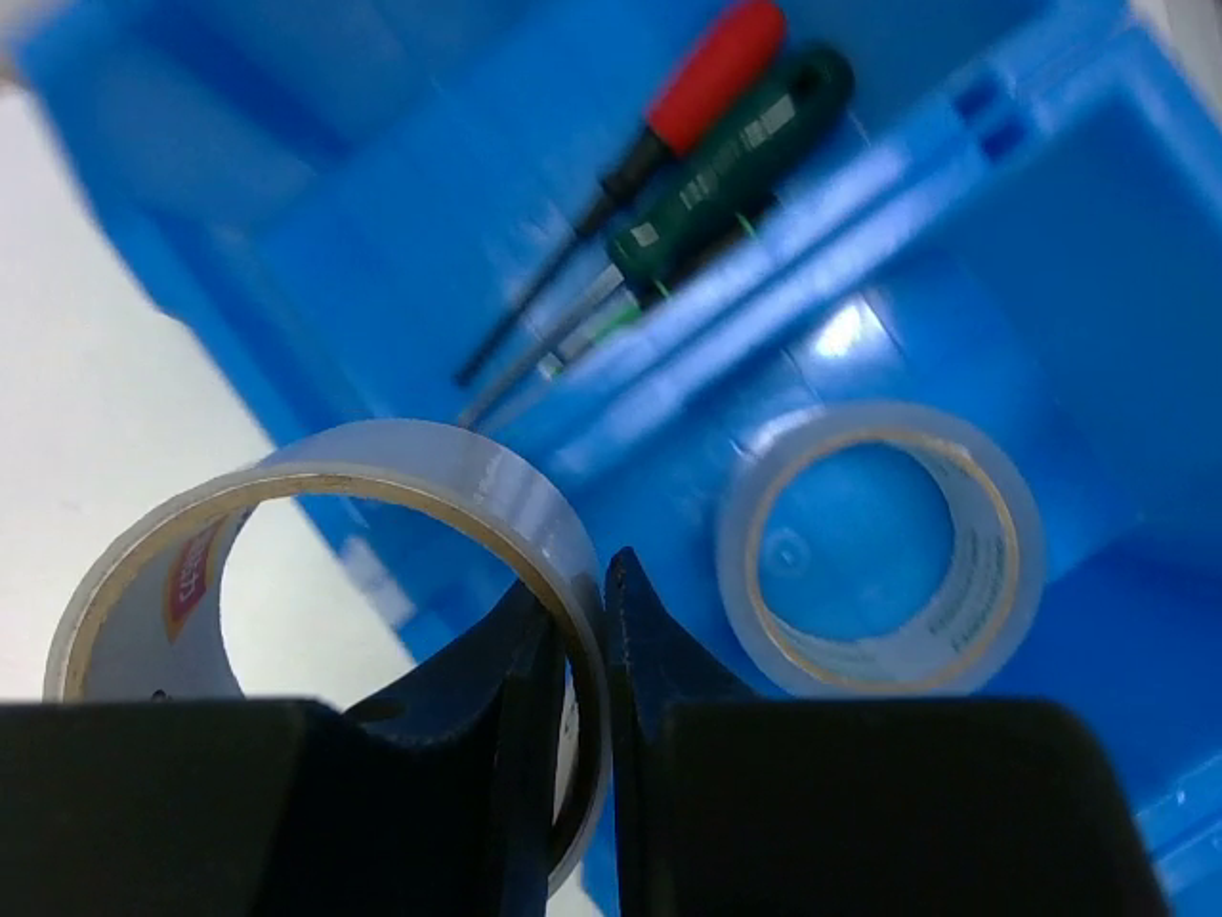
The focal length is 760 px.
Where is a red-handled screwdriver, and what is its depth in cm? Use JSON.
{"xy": [739, 46], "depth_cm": 24.8}
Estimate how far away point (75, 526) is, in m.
0.293
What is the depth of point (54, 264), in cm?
28.6
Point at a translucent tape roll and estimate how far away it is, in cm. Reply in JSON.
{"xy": [974, 621], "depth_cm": 23.8}
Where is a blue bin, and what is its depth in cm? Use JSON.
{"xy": [1007, 220], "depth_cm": 22.1}
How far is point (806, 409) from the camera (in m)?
0.272
